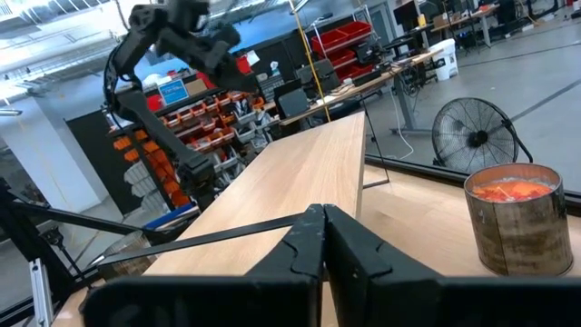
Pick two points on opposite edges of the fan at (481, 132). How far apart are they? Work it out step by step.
Actual span ≈ 46.5 cm
Opposite edges: (432, 141), (512, 127)
Apparent span = √((512 − 432)² + (141 − 127)²) = 81 px
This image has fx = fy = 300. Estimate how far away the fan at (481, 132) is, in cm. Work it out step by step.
Distance = focal length × actual span / apparent span = 300 × 46.5 / 81 = 172.2 cm
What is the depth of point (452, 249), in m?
0.356
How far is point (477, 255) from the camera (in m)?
0.332
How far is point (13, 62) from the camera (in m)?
3.514
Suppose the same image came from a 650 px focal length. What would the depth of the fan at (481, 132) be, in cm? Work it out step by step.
Distance = focal length × actual span / apparent span = 650 × 46.5 / 81 = 373.1 cm
